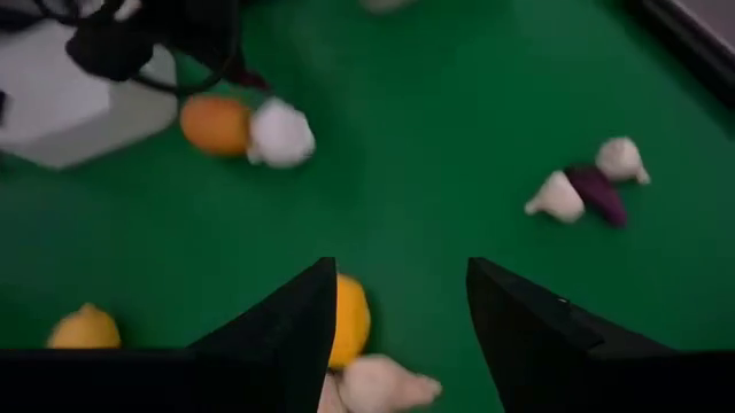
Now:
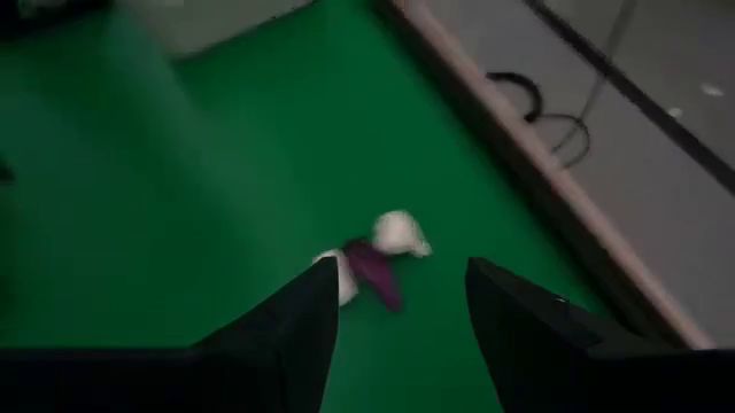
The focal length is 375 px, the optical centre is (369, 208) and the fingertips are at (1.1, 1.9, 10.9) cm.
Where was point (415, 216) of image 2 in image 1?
[632, 146]
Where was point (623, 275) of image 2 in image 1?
out of view
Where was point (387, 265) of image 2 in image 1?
[610, 187]
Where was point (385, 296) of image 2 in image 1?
[608, 214]
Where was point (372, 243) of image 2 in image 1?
[594, 168]
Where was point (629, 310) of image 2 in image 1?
out of view
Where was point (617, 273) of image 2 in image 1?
out of view
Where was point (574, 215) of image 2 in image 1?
out of view
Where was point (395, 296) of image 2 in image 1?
[620, 214]
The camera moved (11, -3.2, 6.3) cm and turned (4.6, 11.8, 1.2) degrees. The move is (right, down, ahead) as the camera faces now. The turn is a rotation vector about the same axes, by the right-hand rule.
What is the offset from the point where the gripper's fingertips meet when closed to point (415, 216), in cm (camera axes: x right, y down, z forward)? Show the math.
Match in image 1: (632, 146)
Lens distortion: small
Corrected for the turn = (632, 146) rotated by (-4.6, -11.8, -1.2) degrees = (527, 178)
Parallax in x = 527 - 415 = 112 px
Pixels from centre = 527 - 369 = 158 px
Depth = (focal length * move right - pixels from centre * move ahead) / parallax = (375 * 11 - 158 * 6.3) / 112 = (4125 - 995.4) / 112 = 3129.6 / 112 = 27.9 cm
Right of the camera = (x - centre x) * depth / focal length = (415 - 369) * 27.9 / 375 = 3.4 cm
Down from the camera = (y - centre y) * depth / focal length = (216 - 208) * 27.9 / 375 = 0.6 cm
From the fingertips = (right, down, depth) - fingertips = (3.4, 0.6, 27.9) - (1.1, 1.9, 10.9) = (2.3, -1.3, 17.0) cm
Would closing now pinch that exact spot? no
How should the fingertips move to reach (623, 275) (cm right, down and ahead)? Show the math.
Match in image 1: out of view, so can't triangulate
Estimated depth ≈ 23.0 cm
Right of the camera ≈ 15.8 cm
Down from the camera ≈ 4.2 cm
From the fingertips = (right, down, depth) - fingertips = (15.8, 4.2, 23.0) - (1.1, 1.9, 10.9) = (14.7, 2.3, 12.1) cm
Would closing now pinch that exact spot? no
